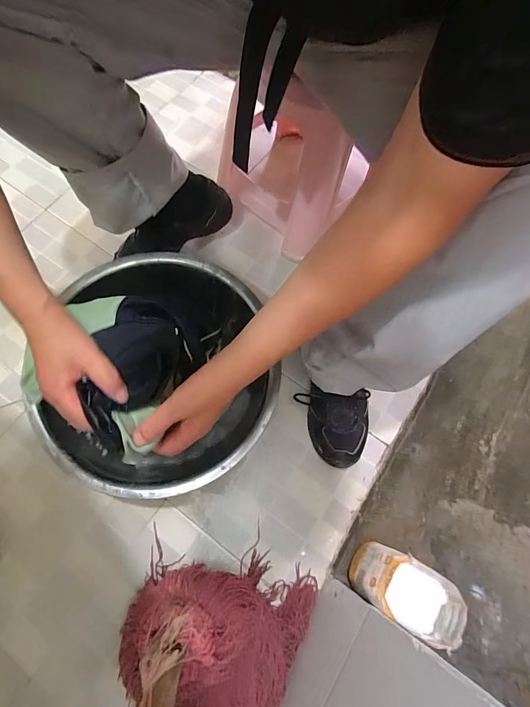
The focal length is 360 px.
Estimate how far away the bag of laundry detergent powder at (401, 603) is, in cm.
49.6
